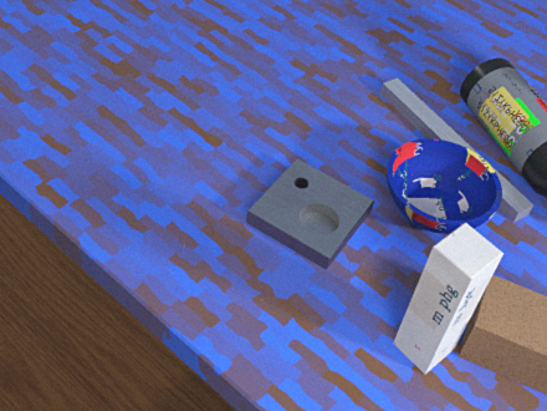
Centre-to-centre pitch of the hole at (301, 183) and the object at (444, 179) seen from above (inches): 4.7
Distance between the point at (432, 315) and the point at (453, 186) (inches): 7.5
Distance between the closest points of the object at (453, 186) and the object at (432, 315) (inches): 2.7
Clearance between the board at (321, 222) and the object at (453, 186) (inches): 0.6
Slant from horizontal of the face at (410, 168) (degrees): 56
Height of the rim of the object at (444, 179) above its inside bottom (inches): 1.4
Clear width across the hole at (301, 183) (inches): 0.5
